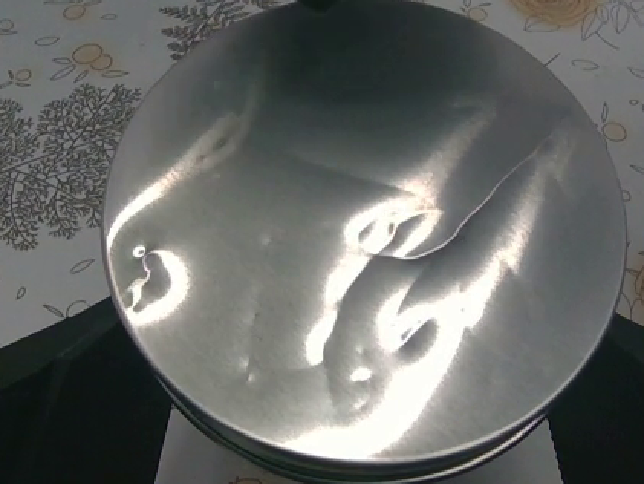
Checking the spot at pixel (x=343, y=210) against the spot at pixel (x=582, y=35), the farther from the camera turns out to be the spot at pixel (x=582, y=35).
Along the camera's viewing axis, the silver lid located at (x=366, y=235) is 3.5 in out.
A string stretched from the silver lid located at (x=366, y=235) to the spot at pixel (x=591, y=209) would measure 1.4 in.
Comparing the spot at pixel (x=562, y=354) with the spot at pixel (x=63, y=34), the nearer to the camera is the spot at pixel (x=562, y=354).
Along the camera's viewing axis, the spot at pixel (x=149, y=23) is 9.5 in out.
